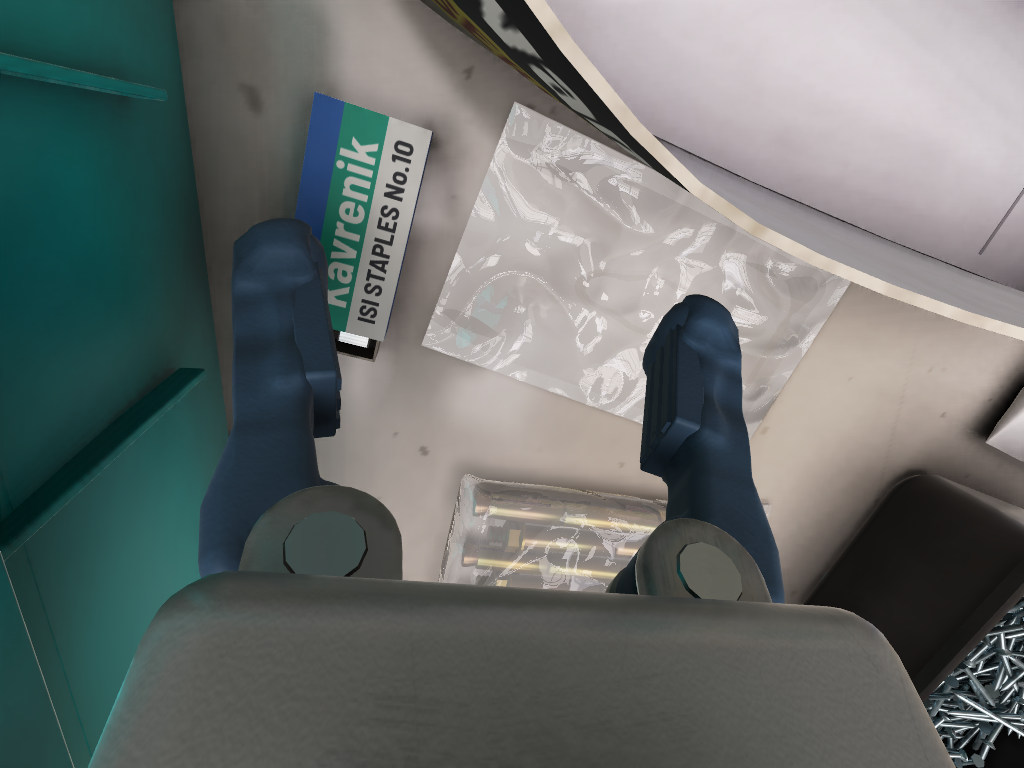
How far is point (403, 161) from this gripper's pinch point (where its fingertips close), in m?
0.045

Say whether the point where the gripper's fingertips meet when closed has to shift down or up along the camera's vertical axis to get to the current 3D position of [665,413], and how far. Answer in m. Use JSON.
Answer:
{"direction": "down", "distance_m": 0.025}

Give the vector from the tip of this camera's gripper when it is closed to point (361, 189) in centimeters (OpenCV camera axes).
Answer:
(-3.5, -3.0, 1.4)

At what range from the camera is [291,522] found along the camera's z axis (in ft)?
0.212

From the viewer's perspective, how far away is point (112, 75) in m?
0.102

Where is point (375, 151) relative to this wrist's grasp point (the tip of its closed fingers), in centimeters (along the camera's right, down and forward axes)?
(-3.1, -3.8, 1.1)

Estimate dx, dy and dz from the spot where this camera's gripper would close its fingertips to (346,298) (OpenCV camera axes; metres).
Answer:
(-0.042, -0.004, 0.024)

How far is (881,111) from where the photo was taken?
0.153m

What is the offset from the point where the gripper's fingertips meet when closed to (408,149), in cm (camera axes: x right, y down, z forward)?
(-2.3, -3.9, 1.2)

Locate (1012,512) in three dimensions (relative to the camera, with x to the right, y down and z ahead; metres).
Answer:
(0.173, 0.044, 0.187)

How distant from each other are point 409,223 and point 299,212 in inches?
1.07

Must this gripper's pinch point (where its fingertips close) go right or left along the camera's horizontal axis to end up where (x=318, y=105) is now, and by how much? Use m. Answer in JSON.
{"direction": "left", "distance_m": 0.043}

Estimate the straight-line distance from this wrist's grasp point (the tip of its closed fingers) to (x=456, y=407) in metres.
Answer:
0.063

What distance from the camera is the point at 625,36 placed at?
0.139 metres

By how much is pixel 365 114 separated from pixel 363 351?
0.207 ft

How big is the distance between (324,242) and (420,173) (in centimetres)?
3.0

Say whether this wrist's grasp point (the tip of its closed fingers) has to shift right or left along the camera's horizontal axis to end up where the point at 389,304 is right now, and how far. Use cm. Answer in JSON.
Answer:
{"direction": "left", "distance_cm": 3.1}

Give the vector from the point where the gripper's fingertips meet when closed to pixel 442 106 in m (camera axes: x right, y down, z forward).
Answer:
(-0.016, -0.054, 0.021)

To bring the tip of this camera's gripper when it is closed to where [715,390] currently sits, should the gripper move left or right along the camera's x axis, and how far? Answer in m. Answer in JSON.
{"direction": "right", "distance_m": 0.042}

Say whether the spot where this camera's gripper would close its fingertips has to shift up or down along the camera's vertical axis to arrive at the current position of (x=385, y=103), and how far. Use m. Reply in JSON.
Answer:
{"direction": "up", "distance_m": 0.054}
